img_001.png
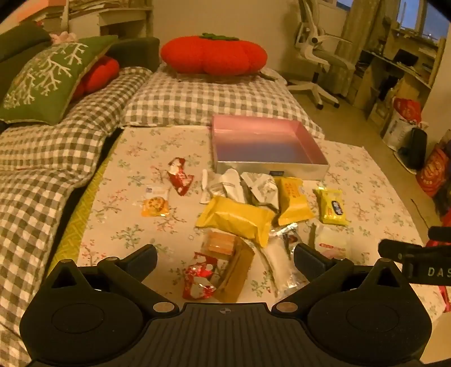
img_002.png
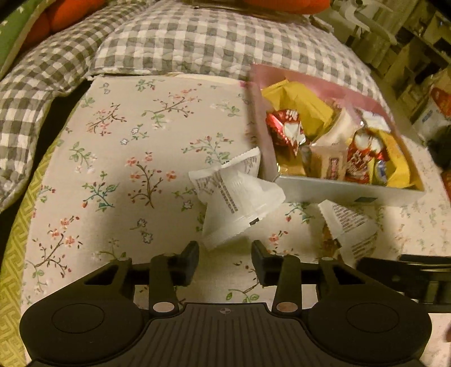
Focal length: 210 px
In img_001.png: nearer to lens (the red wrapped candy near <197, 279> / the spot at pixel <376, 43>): The red wrapped candy near <197, 279>.
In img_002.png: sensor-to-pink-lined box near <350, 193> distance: 19cm.
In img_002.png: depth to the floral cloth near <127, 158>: 20cm.
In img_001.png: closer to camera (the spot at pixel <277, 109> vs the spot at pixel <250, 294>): The spot at pixel <250, 294>.
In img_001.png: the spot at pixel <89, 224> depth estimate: 31cm.
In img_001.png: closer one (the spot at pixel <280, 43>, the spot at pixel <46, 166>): The spot at pixel <46, 166>.
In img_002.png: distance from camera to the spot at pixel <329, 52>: 29cm.
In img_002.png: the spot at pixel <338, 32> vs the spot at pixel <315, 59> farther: The spot at pixel <338, 32>.
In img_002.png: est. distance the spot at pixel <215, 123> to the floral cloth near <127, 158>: 11cm.
